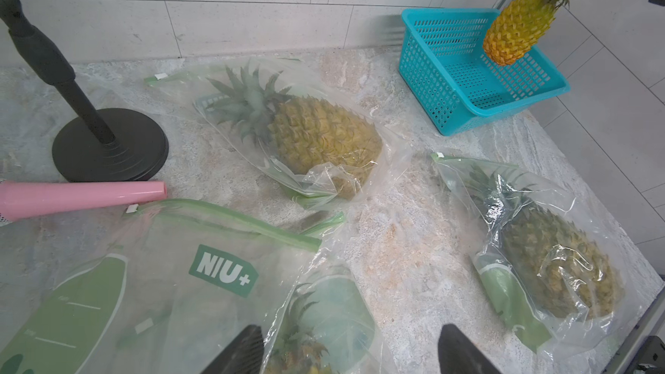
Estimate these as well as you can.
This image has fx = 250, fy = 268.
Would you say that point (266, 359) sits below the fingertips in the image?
Yes.
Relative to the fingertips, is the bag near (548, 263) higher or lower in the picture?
In the picture, the bag near (548, 263) appears higher than the fingertips.
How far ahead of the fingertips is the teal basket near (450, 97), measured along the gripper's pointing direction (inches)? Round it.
16 inches in the pointing direction.
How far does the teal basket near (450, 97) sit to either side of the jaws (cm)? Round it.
It comes to 17 centimeters right.
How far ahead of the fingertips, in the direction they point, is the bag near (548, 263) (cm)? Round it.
19 centimeters more.
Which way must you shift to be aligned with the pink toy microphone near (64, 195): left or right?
That's left.
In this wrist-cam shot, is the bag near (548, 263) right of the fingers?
Yes
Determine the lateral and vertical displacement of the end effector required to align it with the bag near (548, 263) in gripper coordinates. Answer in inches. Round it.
The in-plane displacement from the gripper axis to the bag near (548, 263) amounts to 10 inches right and 6 inches down.
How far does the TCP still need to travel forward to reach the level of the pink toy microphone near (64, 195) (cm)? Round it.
The pink toy microphone near (64, 195) is 17 centimeters ahead.
